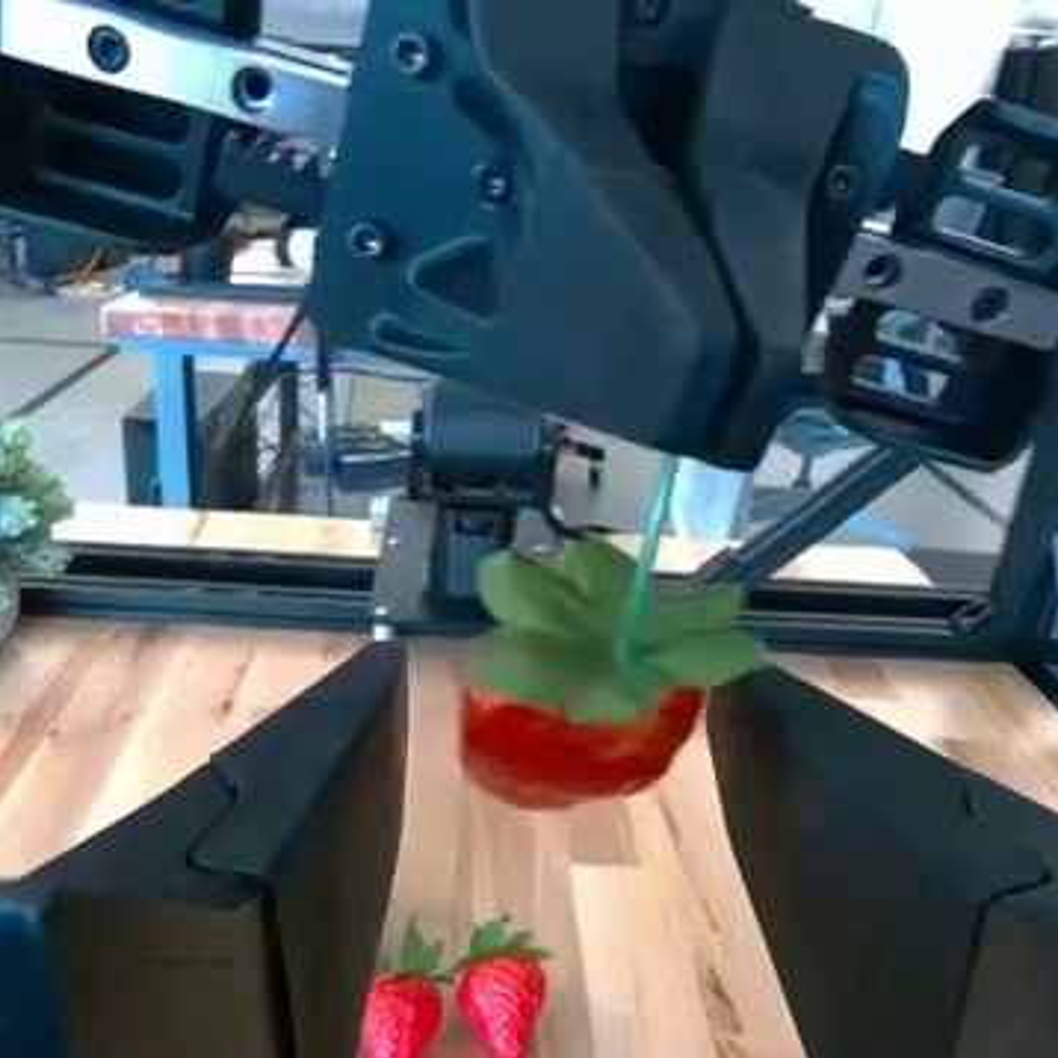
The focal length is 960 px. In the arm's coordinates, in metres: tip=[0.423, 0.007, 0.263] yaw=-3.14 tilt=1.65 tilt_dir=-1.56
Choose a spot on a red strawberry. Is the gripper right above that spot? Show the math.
Red strawberry: pixel (577, 737)
Going straight down, the gripper lands at: (564, 705)
Error right in the picture ~ 0.002 m
Error up in the picture ~ 0.000 m
Picture right, in the arm's axes = (cos(yaw), sin(yaw)) = (cos(-3.14), sin(-3.14)) = (-1.000, -0.002)
Picture up, in the arm's axes = (-sin(yaw), cos(yaw)) = (0.002, -1.000)
Move = error right * picture right + error up * picture up = 0.002 * (-1.000, -0.002) + 0.000 * (0.002, -1.000) = (-0.002, 0.000) m
Target = tip + move = (0.423, 0.007) + (-0.002, 0.000) = (0.421, 0.007) m
Distance to move = sqrt((-0.002)**2 + 0.000**2) = 0.002 m
Lined up (within 0.02 m)? 0.002 < 0.02, so yes
